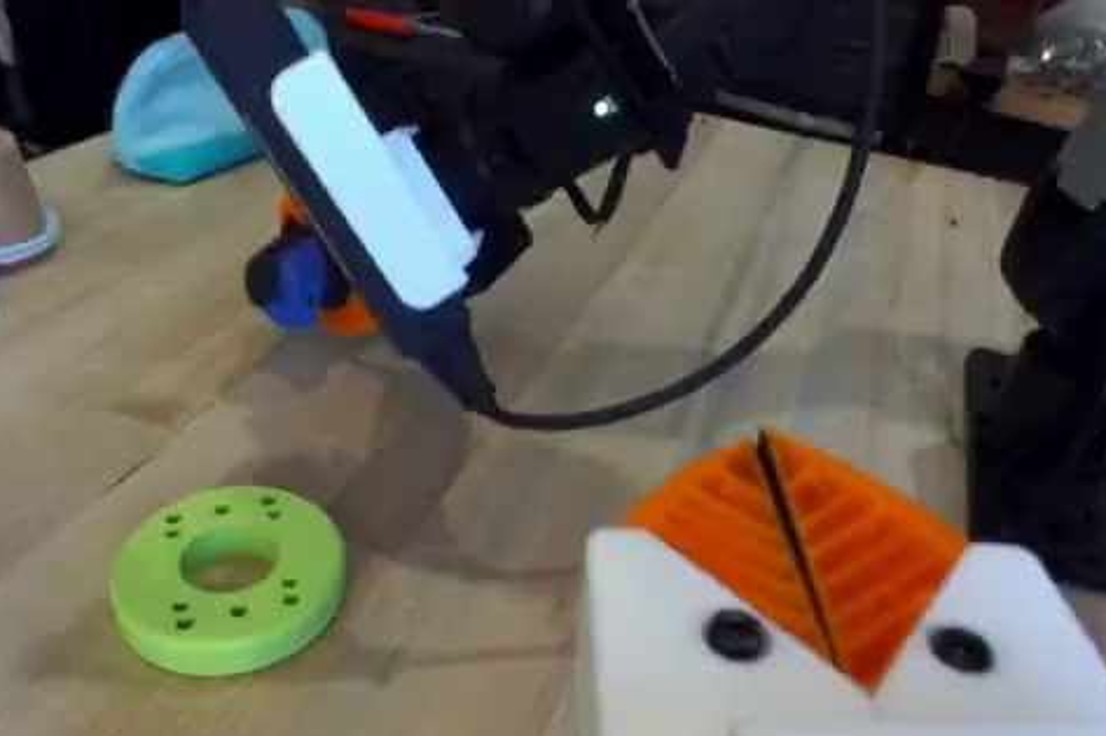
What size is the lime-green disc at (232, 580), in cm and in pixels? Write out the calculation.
Physical size ~ 8.6 cm
Edges: (111, 580), (342, 580)
Apparent size = 342 - 111 = 231 px
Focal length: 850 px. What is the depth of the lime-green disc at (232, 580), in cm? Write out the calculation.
Distance from the camera = focal length * physical size / apparent size = 850 * 8.6 / 231 = 31.6 cm
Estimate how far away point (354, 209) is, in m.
0.268
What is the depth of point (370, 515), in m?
0.394
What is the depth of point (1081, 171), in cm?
39.1
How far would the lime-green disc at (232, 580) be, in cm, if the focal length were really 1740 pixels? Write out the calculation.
Distance from the camera = focal length * physical size / apparent size = 1740 * 8.6 / 231 = 64.8 cm
